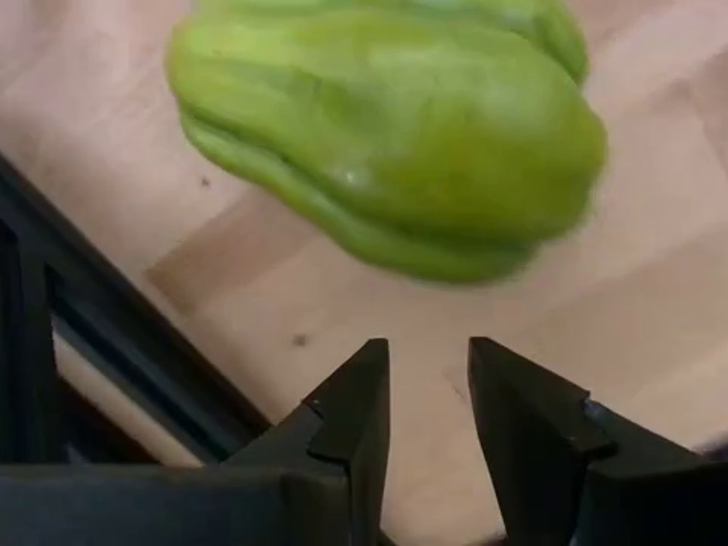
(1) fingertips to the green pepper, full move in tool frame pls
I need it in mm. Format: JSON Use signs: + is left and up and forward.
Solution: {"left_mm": 7, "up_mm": 54, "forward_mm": 11}
